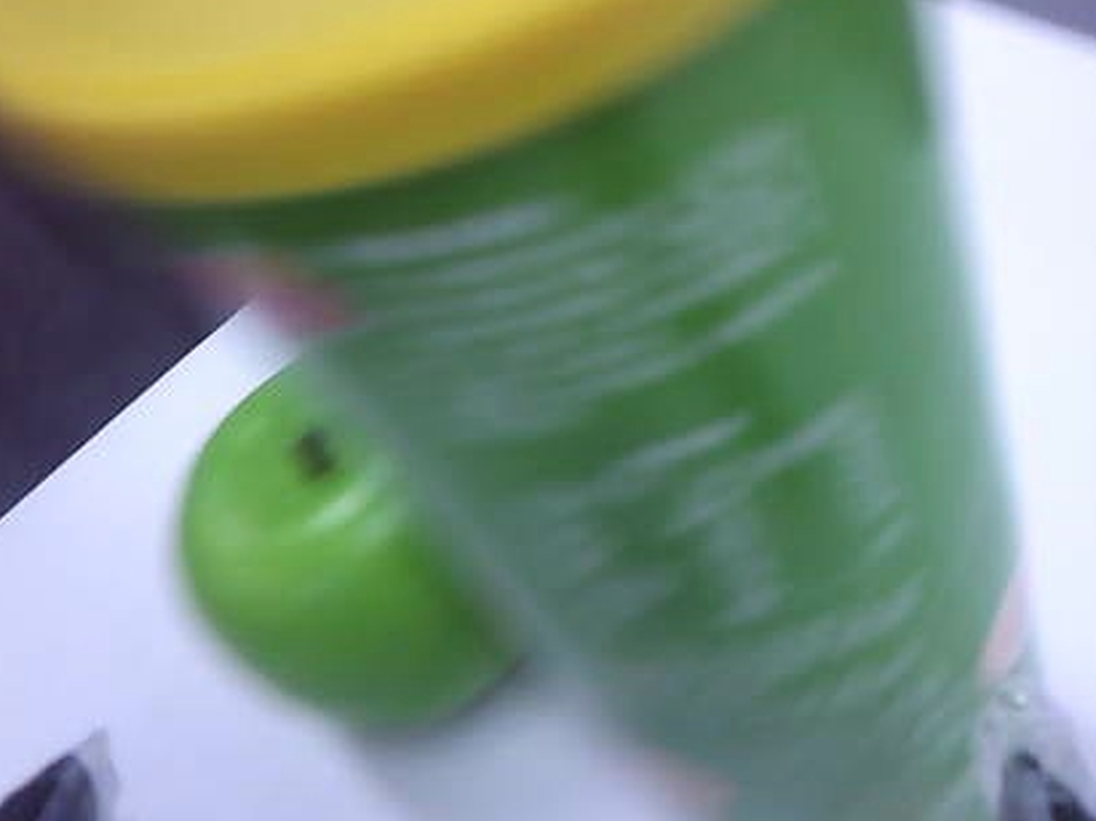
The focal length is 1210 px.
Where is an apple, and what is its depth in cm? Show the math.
Location: (316, 576)
Endpoints: (223, 427), (422, 725)
Apparent size = √((422 − 223)² + (725 − 427)²) = 358 px
Real size ≈ 7.4 cm
Distance = focal length × real size / apparent size = 1210 × 7.4 / 358 = 25.0 cm
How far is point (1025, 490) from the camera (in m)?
0.27
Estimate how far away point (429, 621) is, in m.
0.23
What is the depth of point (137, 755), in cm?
29.1
